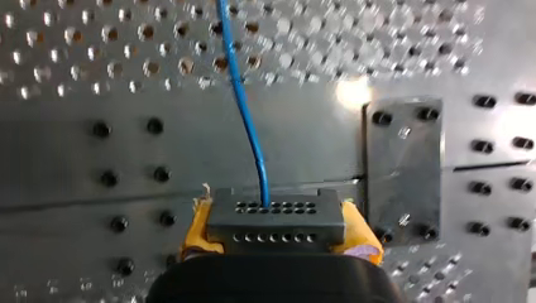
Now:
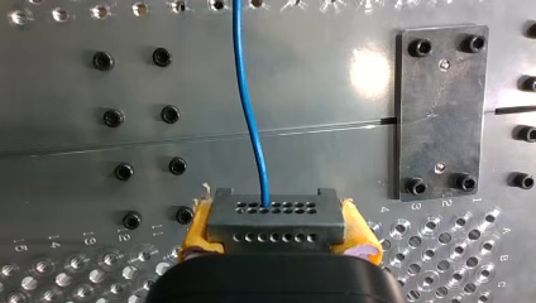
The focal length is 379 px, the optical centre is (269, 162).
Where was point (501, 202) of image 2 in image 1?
[461, 248]
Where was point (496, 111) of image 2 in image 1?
[454, 170]
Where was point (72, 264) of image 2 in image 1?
out of view
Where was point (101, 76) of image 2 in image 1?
[100, 142]
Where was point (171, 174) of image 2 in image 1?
[162, 226]
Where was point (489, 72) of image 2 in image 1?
[446, 137]
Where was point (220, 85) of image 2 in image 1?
[207, 148]
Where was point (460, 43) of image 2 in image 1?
[418, 113]
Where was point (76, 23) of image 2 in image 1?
[77, 98]
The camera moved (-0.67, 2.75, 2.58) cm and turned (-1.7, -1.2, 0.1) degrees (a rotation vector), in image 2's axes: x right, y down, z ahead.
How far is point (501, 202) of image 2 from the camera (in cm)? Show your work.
Match in image 1: (461, 248)
Lens distortion: small
Corrected for the turn = (461, 248) rotated by (1.7, 1.2, -0.1) degrees = (470, 237)
Shift in y = 237 - 202 = 35 px
Pixels from centre = 237 - 162 = 75 px
Depth = (focal length * move down - pixels from centre * move ahead) / shift = (379 * 2.75 - 75 * 2.58) / 35 = (1042.25 - 193.5) / 35 = 848.75 / 35 = 24.2 cm
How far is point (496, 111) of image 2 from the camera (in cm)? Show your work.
Match in image 1: (454, 170)
Lens distortion: small
Corrected for the turn = (454, 170) rotated by (1.7, 1.2, -0.1) degrees = (464, 158)
Shift in y = 158 - 111 = 47 px
Pixels from centre = 158 - 162 = -4 px
Depth = (focal length * move down - pixels from centre * move ahead) / shift = (379 * 2.75 - (-4) * 2.58) / 47 = (1042.25 - (-10.32)) / 47 = 1052.57 / 47 = 22.4 cm
